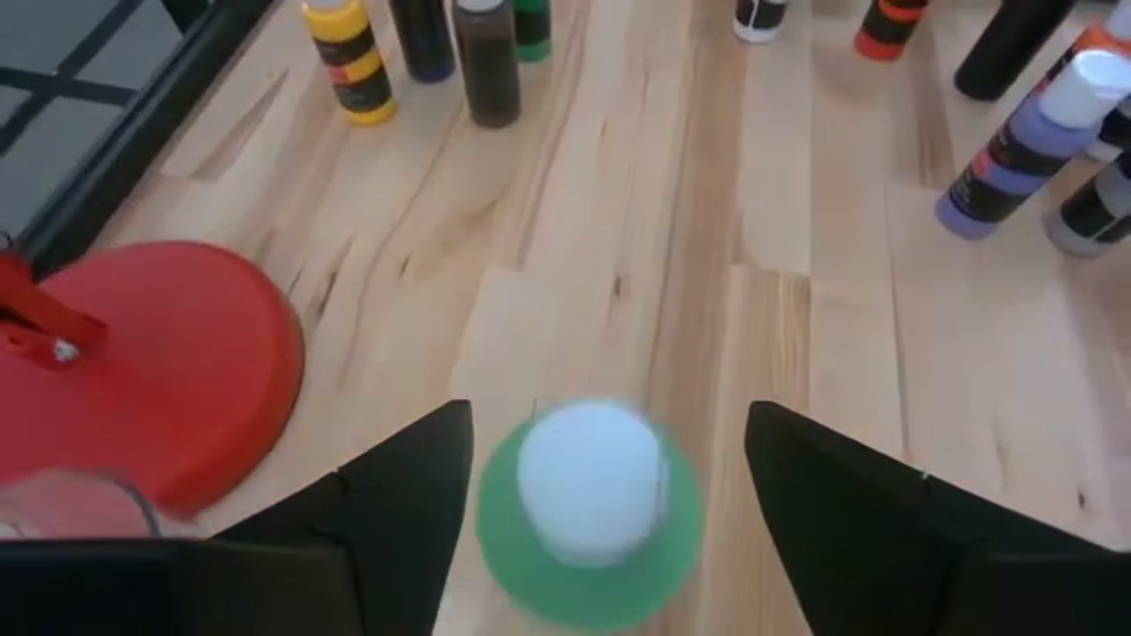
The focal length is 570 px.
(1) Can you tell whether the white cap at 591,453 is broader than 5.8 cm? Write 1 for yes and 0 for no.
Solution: 0
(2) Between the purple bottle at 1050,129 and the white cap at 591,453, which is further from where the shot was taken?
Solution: the purple bottle
